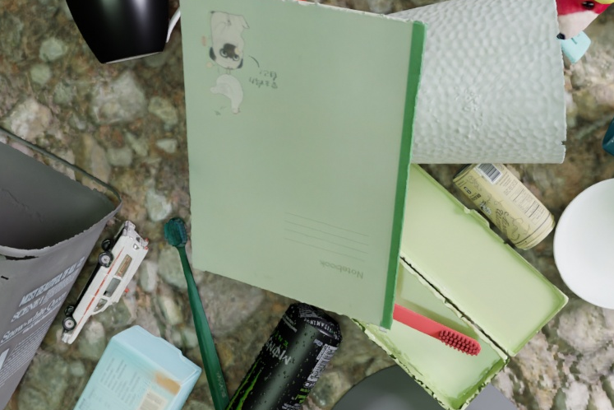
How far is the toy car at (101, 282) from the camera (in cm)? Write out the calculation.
Edges: (135, 225), (66, 344)
True size ≈ 12.0 cm
Size in the image = √((135 − 66)² + (344 − 225)²) = 138 px
Focal length ≈ 750 px
Depth = focal length × true size / size in the image = 750 × 12.0 / 138 = 65.2 cm
